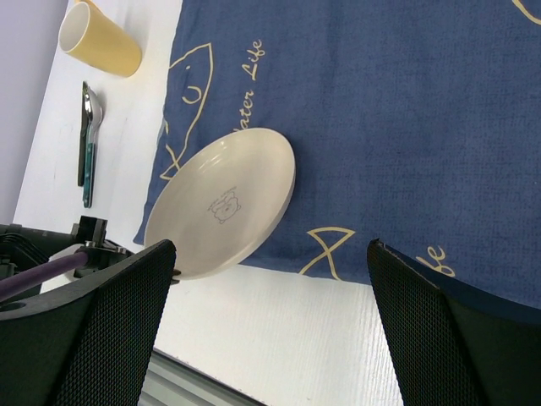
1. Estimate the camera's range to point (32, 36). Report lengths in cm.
71.9
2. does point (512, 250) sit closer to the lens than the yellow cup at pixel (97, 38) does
Yes.
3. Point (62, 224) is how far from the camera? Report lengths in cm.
60.8
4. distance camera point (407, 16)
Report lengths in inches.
13.3
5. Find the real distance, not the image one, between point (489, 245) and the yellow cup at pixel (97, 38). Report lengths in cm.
56.6
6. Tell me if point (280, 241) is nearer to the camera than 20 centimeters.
No.
